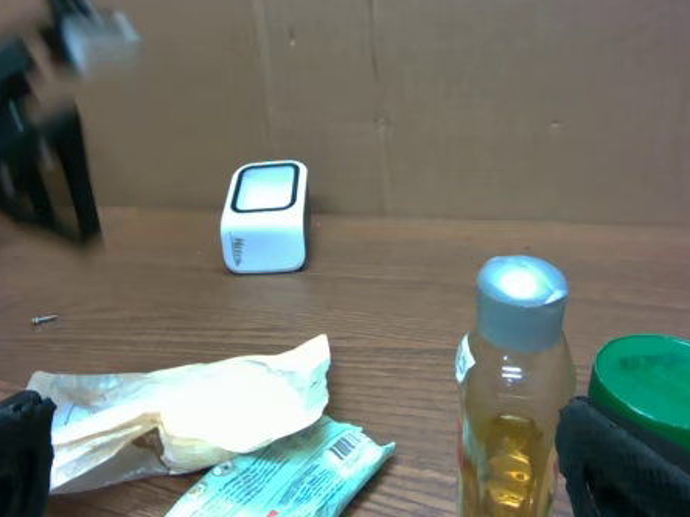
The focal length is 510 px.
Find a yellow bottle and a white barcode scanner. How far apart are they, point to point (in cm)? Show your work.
Yellow bottle: at (516, 378), depth ≈ 17.9 cm
White barcode scanner: at (264, 216), depth ≈ 52.7 cm
Offset across the image ≈ 14.4 cm
Depth offset = 52.7 − 17.9 = 34.8 cm
Distance = √(offset across the image² + depth offset²) = √(14.4² + 34.8²) = 37.7 cm
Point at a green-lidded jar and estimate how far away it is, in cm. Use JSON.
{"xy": [665, 382], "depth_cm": 23.1}
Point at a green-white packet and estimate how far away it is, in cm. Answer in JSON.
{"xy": [299, 478], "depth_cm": 27.6}
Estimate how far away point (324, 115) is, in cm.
62.4
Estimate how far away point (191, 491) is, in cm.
27.8
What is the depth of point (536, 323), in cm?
17.2
